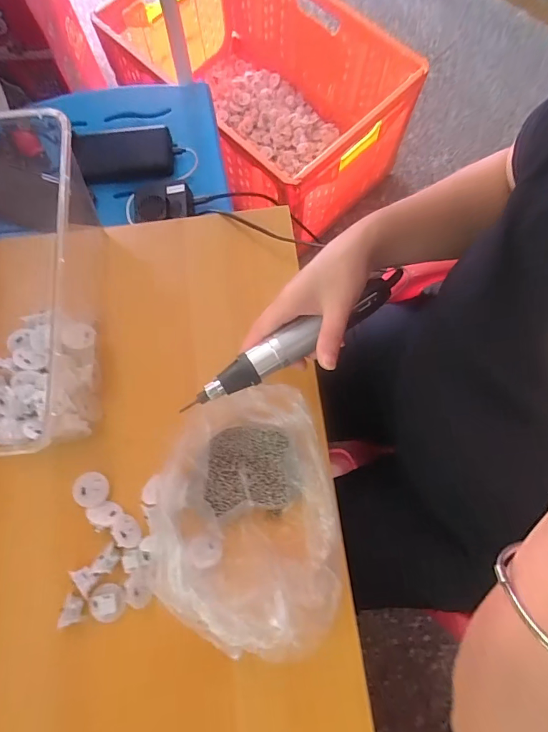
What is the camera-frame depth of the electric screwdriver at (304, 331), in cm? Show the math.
Opposite edges: (180, 410), (391, 290)
Actual size across the view ≈ 21.8 cm
Size in the image = √((391 - 180)² + (410 - 290)²) = 243 px
Focal length ≈ 410 px
Distance = focal length × actual size / size in the image = 410 × 21.8 / 243 = 36.8 cm
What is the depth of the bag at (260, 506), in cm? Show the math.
Opposite edges: (262, 385), (262, 658)
Actual size across the view ≈ 24.6 cm
Size in the image = 658 - 385 = 273 px
Distance = focal length × actual size / size in the image = 410 × 24.6 / 273 = 36.9 cm
